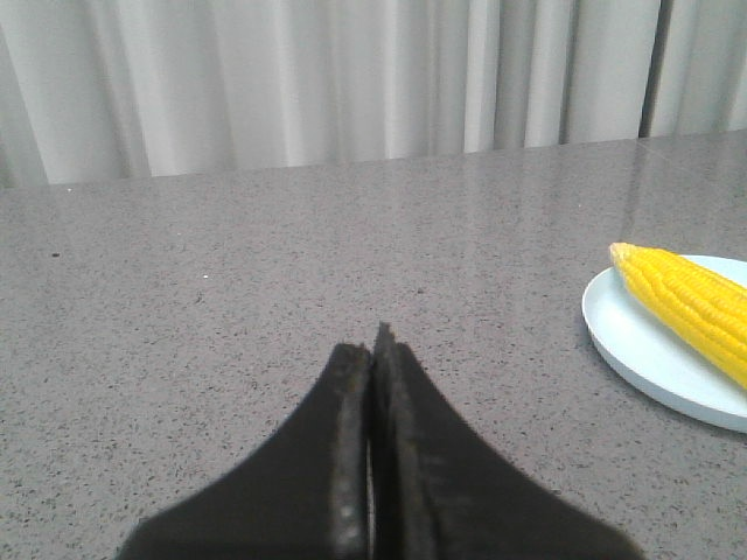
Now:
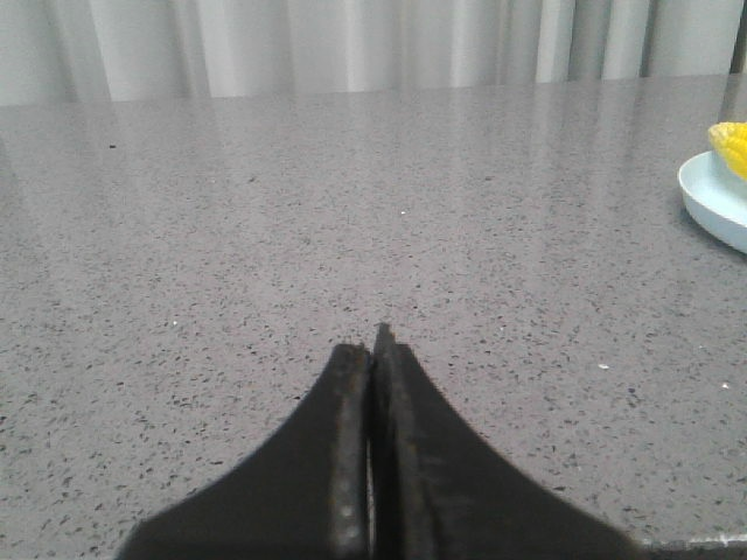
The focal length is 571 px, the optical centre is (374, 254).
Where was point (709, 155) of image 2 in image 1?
[610, 272]
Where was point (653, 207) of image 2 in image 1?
[563, 326]
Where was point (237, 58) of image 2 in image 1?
[177, 141]
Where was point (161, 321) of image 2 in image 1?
[123, 502]
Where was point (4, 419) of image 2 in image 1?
out of view
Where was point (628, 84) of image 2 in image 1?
[548, 150]
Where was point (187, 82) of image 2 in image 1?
[126, 161]
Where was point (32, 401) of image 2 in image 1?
out of view
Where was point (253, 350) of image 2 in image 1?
hidden
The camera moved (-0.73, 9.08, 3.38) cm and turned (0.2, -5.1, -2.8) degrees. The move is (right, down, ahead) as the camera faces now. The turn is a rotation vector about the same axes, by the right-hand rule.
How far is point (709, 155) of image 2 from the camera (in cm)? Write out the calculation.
In image 1: (610, 272)
Lens distortion: small
With the camera's turn undone = (610, 272) rotated by (-0.2, 5.1, 2.8) degrees = (671, 288)
Parallax in y = 288 - 155 = 133 px
Pixels from centre = 288 - 254 = 34 px
Depth = (focal length * move down - pixels from centre * move ahead) / parallax = (571 * 9.08 - 34 * 3.38) / 133 = (5184.68 - 114.92) / 133 = 5069.76 / 133 = 38.1 cm
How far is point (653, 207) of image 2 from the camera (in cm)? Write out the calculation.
In image 1: (563, 326)
Lens distortion: small
With the camera's turn undone = (563, 326) rotated by (-0.2, 5.1, 2.8) degrees = (617, 341)
Parallax in y = 341 - 207 = 134 px
Pixels from centre = 341 - 254 = 87 px
Depth = (focal length * move down - pixels from centre * move ahead) / parallax = (571 * 9.08 - 87 * 3.38) / 134 = (5184.68 - 294.06) / 134 = 4890.62 / 134 = 36.5 cm
